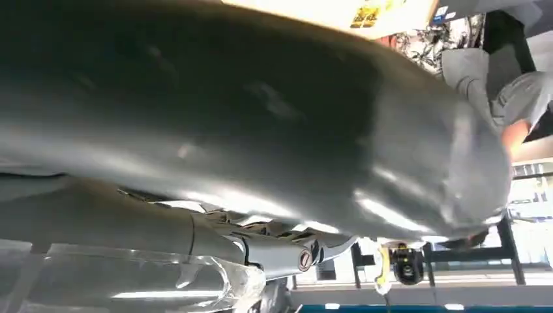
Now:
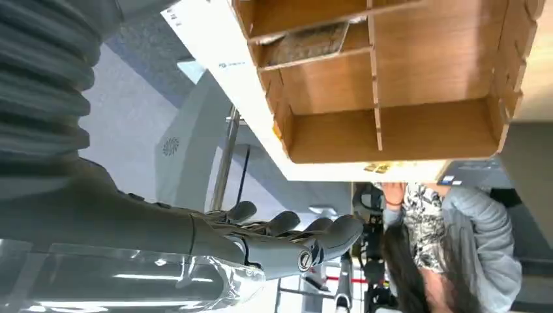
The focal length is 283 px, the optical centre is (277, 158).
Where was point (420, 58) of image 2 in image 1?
out of view
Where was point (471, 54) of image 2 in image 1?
out of view
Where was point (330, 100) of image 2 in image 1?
out of view
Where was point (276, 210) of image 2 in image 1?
hidden
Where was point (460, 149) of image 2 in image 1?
out of view
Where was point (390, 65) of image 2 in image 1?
out of view
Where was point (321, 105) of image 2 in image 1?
out of view
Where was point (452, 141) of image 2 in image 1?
out of view
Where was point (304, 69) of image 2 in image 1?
out of view
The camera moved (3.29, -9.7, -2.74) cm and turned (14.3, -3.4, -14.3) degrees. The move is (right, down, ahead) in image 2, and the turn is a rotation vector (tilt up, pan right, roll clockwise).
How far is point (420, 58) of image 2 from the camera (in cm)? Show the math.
Same point in image 1: out of view, so can't triangulate
Depth by eye ≈ 25.0 cm
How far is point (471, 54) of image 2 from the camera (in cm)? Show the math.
Same point in image 1: out of view, so can't triangulate
Depth by eye ≈ 23.8 cm
